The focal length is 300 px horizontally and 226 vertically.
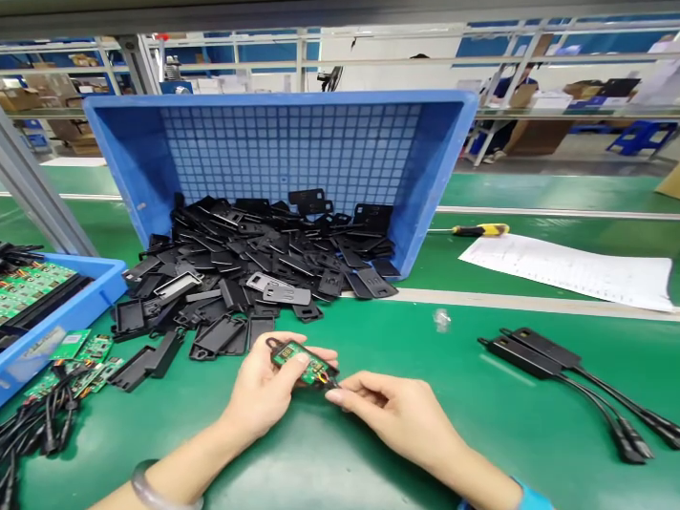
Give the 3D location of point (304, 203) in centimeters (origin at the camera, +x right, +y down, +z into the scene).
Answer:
(-7.8, -14.0, 62.9)

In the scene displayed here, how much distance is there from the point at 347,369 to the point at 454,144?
384 mm

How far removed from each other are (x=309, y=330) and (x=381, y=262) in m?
0.242

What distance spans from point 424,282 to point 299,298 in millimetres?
248

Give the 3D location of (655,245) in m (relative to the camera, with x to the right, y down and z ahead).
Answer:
(0.929, -0.032, 1.146)

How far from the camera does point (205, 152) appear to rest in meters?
0.549

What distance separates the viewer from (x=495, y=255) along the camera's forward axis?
27.54 inches

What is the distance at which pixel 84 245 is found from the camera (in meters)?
0.446

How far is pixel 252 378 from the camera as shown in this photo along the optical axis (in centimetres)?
26.2

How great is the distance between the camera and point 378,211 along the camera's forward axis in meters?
0.648

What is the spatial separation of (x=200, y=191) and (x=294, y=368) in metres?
0.514

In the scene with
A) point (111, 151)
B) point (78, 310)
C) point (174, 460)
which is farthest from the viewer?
point (111, 151)

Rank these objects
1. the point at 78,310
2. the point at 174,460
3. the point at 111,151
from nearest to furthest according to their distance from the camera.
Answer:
the point at 174,460 → the point at 78,310 → the point at 111,151

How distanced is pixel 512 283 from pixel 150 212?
668 mm

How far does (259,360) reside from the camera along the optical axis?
0.279 metres

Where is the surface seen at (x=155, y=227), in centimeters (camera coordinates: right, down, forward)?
(-34.3, -6.9, 51.0)

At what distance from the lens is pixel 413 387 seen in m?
0.273

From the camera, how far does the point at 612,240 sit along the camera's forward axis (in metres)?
1.221

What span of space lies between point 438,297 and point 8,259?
683mm

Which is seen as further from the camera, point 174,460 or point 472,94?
point 472,94

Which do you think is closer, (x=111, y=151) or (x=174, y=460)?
(x=174, y=460)

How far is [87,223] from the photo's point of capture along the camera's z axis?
0.723 metres
